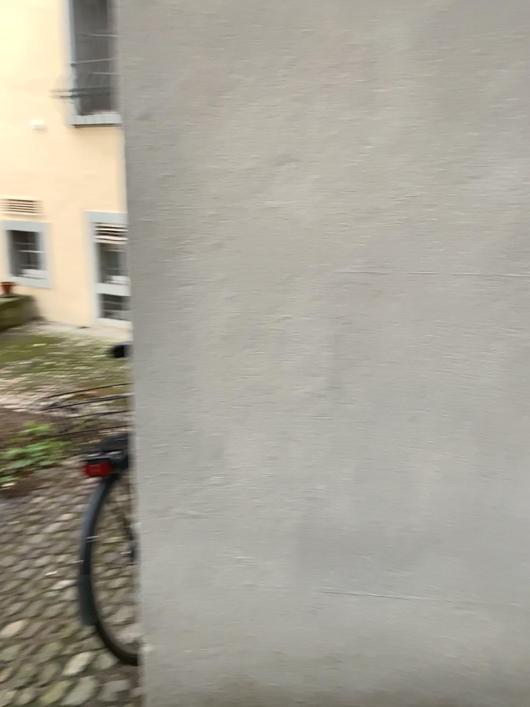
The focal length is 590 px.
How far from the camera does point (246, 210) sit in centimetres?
132

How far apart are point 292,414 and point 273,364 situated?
0.13 metres

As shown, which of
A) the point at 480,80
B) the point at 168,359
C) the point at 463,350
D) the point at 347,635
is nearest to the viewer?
the point at 480,80

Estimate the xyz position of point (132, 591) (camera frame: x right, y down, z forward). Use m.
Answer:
(-0.52, 0.98, 2.35)

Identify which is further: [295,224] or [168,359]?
[168,359]

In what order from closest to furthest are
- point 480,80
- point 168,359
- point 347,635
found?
point 480,80 → point 168,359 → point 347,635

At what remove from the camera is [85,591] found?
214 cm

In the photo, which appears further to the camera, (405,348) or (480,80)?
(405,348)

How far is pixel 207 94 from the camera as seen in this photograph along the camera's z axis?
4.15 ft

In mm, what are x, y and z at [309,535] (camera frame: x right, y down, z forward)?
(117, 491, 1522)

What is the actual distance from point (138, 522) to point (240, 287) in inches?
30.6

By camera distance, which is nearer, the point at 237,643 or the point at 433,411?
the point at 433,411

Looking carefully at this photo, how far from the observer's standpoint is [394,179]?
49.8 inches

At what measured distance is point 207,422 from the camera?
58.0 inches

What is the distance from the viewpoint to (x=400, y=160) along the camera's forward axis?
1252mm

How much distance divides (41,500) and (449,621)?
251 centimetres

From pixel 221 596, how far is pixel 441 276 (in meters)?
1.03

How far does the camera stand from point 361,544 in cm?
151

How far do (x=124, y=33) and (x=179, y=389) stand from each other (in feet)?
2.70

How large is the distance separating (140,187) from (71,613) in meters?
1.71

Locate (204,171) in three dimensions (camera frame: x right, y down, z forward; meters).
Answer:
(-0.13, -0.39, 1.31)

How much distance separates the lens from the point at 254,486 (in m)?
1.50

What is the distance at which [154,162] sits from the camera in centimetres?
132
